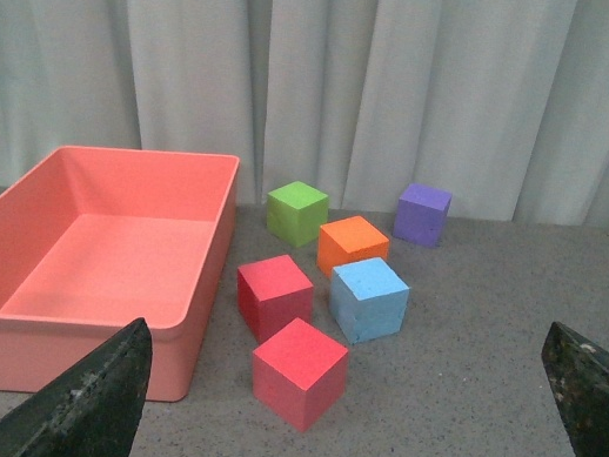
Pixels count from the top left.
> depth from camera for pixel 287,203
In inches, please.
24.3 inches
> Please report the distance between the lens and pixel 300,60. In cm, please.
61.0 centimetres
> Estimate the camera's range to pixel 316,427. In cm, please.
39.6 centimetres
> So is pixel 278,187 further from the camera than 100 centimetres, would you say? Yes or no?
no
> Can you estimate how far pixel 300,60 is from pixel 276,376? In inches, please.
16.1 inches
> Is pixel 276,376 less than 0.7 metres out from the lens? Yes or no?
yes
